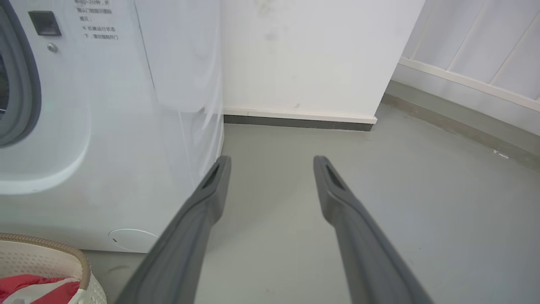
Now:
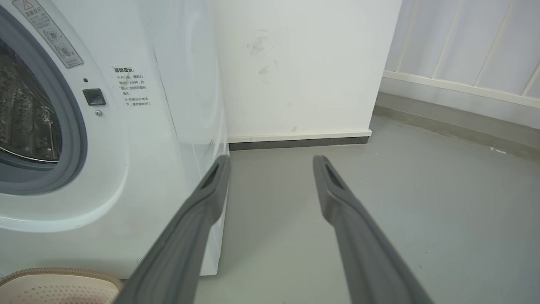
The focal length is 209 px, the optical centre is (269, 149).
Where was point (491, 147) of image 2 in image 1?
[494, 151]
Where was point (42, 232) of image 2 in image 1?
out of view
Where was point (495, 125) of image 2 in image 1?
[501, 128]
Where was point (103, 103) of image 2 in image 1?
[57, 33]
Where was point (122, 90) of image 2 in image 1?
[79, 13]
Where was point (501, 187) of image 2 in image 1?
[501, 192]
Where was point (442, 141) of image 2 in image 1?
[447, 138]
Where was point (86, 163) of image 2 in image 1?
[41, 115]
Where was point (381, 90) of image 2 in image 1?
[392, 77]
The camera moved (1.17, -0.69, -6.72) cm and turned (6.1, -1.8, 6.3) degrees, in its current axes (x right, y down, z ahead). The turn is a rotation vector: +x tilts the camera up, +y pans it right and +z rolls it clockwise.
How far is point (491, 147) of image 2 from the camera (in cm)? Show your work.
In image 1: (494, 151)
Lens distortion: too large to triangulate
Depth by eye ≈ 100.6 cm
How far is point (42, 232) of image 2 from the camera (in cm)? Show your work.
In image 1: out of view, so can't triangulate
Depth by eye ≈ 38.7 cm
